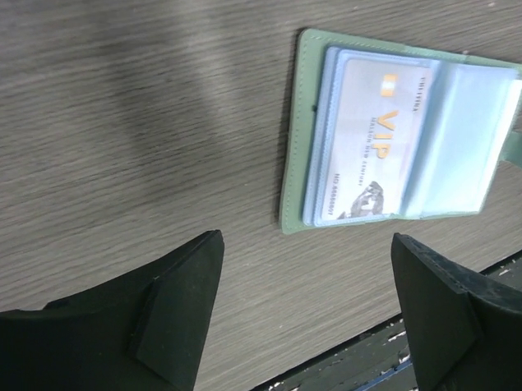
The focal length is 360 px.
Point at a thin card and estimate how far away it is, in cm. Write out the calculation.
Pixel: (383, 95)
Edges: (357, 217), (389, 62)
Size in the image = √((389 - 357)² + (217 - 62)²) = 158 px
True size ≈ 8.6 cm
Distance from the camera = focal length × true size / size in the image = 360 × 8.6 / 158 = 19.6 cm
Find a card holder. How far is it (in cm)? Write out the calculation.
Pixel: (446, 183)
Edges: (414, 218), (432, 50)
Size in the image = √((432 - 414)² + (218 - 50)²) = 169 px
True size ≈ 10.0 cm
Distance from the camera = focal length × true size / size in the image = 360 × 10.0 / 169 = 21.3 cm
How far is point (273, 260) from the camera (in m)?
0.208
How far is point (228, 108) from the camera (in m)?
0.160
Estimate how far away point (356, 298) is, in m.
0.255
